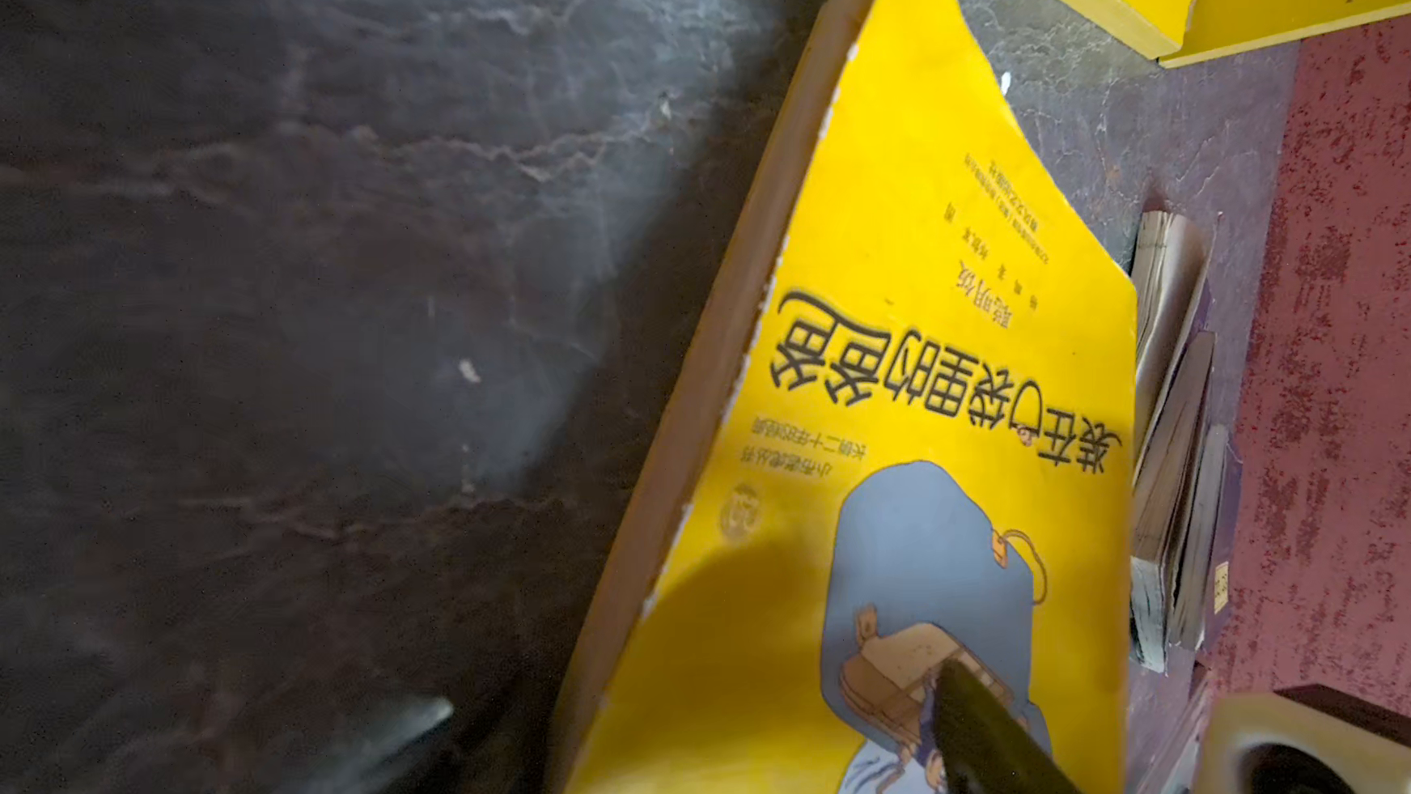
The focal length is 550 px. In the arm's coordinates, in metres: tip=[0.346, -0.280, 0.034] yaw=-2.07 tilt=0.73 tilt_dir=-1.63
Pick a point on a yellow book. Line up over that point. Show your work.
Yellow book: pixel (879, 517)
Where the gripper would land: (660, 631)
Gap right in the image ≈ 0.042 m
Gap up in the image ≈ 0.019 m
Image right, in the arm's axes = (cos(yaw), sin(yaw)) = (cos(-2.07), sin(-2.07)) = (-0.479, -0.878)
Image up, in the arm's axes = (-sin(yaw), cos(yaw)) = (0.878, -0.479)
Move = gap right * image right + gap up * image up = 0.042 * (-0.479, -0.878) + 0.019 * (0.878, -0.479) = (-0.003, -0.046) m
Target = tip + move = (0.346, -0.280) + (-0.003, -0.046) = (0.343, -0.326) m
Distance to move = sqrt((-0.003)^2 + (-0.046)^2) = 0.046 m
Already lined up (within 0.02 m)? 0.046 >= 0.02, so no
